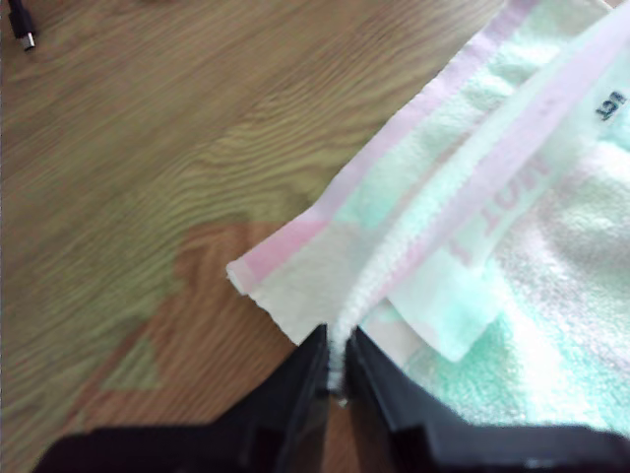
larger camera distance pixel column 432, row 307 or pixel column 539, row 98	pixel column 539, row 98
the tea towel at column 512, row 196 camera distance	19.3 cm
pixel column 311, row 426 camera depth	9.7 cm
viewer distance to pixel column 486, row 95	21.6 cm
